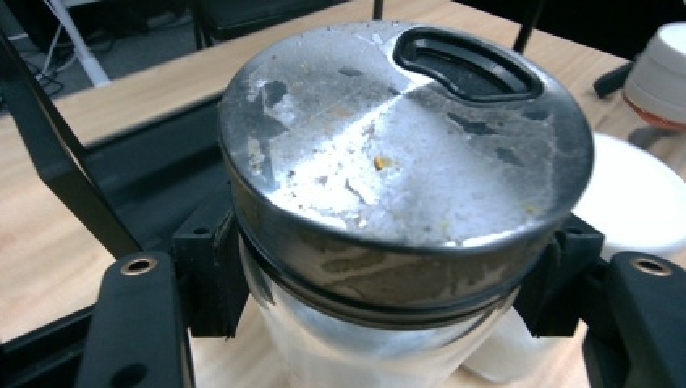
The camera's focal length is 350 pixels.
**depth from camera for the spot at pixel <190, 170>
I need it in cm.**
28.6

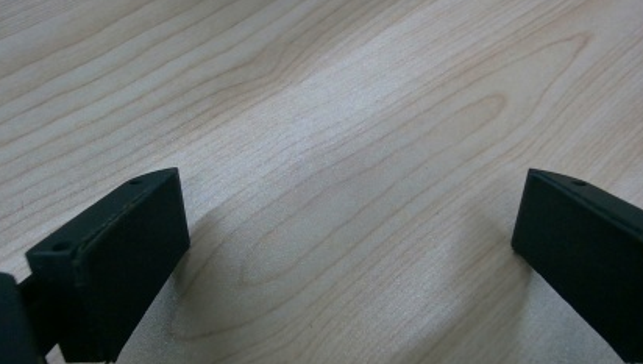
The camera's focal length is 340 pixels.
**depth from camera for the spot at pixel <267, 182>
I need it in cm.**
13.4

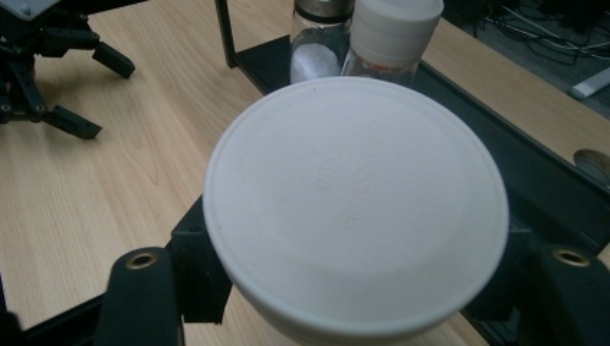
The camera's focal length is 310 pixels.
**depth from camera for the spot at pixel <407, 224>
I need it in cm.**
6.8

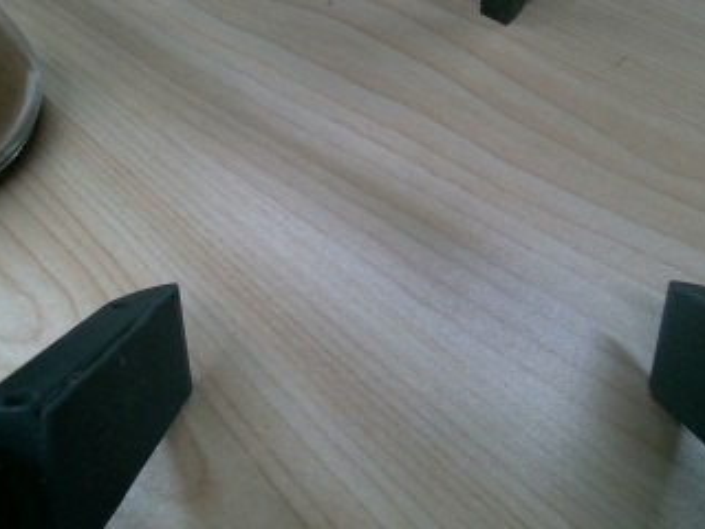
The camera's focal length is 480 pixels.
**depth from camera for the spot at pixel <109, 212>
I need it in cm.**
9.4

